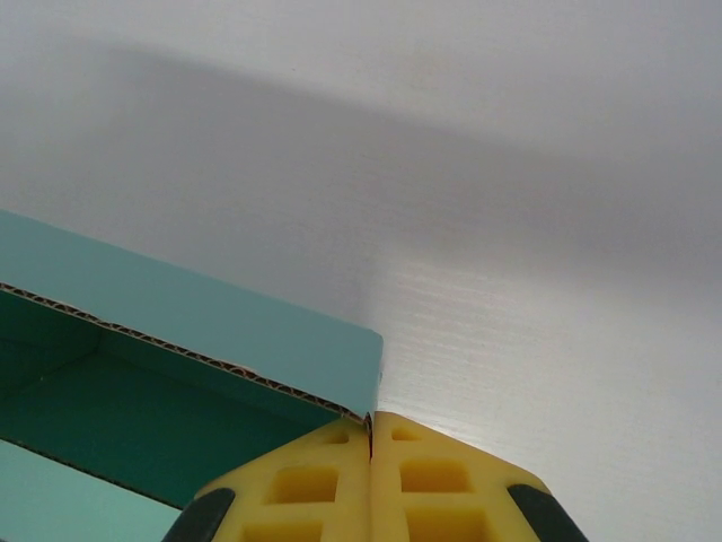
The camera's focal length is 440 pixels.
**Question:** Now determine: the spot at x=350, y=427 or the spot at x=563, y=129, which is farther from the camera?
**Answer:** The spot at x=563, y=129

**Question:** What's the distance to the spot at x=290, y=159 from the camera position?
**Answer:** ~209 millimeters

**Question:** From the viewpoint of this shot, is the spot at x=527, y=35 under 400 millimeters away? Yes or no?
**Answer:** Yes

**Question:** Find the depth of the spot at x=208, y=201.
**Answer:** ~214 millimeters

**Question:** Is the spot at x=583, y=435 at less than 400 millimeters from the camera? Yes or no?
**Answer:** Yes

